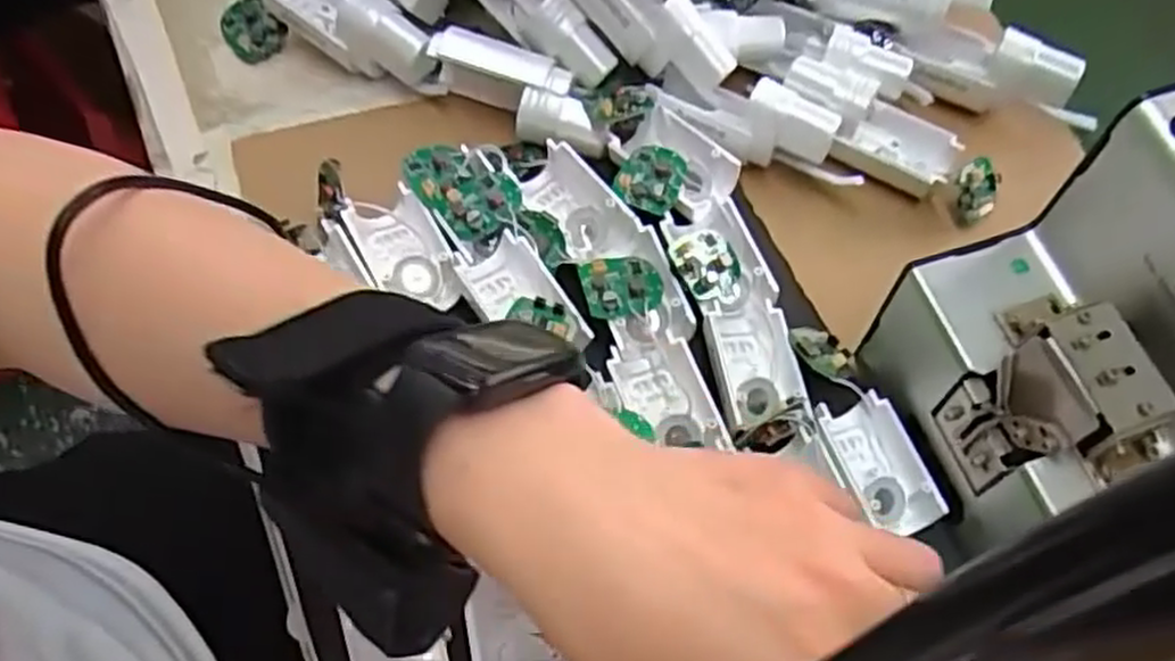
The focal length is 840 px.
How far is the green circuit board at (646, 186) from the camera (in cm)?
38.1
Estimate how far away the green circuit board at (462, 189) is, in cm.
36.7
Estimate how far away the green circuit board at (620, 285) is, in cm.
35.6
